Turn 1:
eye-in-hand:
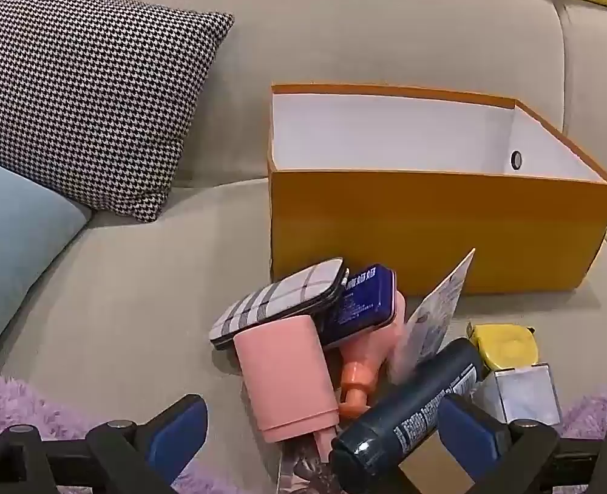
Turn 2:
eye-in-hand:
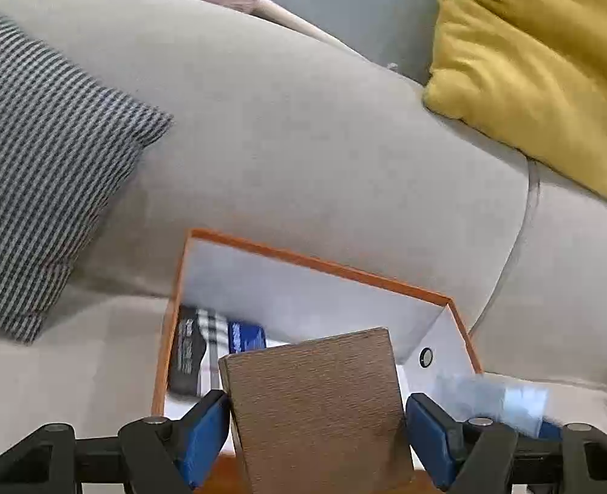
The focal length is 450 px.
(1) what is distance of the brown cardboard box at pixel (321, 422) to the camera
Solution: 12.4 centimeters
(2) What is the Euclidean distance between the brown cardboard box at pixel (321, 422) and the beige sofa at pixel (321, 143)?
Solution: 36.8 centimeters
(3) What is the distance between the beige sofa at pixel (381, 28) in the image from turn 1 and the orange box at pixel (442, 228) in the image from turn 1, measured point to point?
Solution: 31.1 centimeters
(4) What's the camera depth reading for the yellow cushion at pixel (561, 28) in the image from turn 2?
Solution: 45.9 centimeters
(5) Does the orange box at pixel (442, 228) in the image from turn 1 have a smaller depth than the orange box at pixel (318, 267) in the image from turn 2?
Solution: yes
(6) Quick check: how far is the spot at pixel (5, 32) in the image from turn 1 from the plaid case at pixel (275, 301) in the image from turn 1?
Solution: 43.9 centimeters
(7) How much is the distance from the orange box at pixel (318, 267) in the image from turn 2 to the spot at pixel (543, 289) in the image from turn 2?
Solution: 36.0 centimeters
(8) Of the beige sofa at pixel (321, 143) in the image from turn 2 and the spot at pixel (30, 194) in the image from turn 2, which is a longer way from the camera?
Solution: the beige sofa at pixel (321, 143) in the image from turn 2
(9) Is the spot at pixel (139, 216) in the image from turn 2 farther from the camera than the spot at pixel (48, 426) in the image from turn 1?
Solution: yes
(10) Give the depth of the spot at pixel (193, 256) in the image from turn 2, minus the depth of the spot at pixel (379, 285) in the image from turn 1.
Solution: 13.1 centimeters
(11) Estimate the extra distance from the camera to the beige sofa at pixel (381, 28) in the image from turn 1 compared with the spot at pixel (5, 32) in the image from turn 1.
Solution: 11.4 centimeters
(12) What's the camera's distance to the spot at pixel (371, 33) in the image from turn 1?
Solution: 50.8 centimeters
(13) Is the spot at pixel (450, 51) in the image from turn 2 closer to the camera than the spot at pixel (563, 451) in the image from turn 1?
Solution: no
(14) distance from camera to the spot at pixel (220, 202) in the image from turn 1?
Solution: 48.5 centimeters
